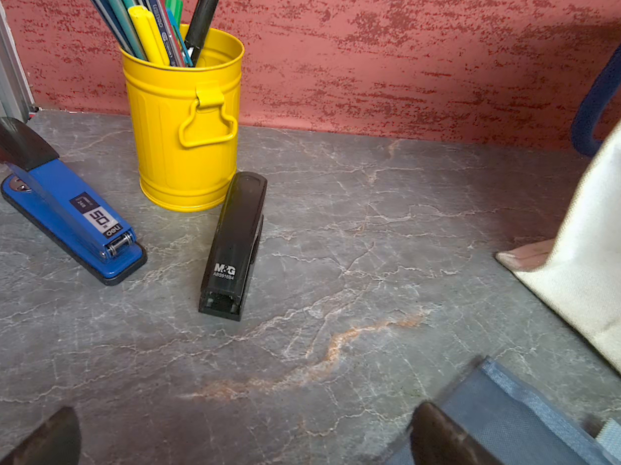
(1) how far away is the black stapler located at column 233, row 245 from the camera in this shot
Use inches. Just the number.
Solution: 8.4
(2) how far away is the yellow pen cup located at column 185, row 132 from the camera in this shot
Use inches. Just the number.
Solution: 9.1
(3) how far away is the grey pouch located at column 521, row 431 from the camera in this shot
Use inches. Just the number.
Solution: 8.6
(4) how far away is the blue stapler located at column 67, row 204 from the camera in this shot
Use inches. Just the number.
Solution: 7.8
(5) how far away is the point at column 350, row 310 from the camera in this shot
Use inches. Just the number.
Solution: 9.8
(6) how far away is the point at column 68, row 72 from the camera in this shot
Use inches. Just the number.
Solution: 14.0
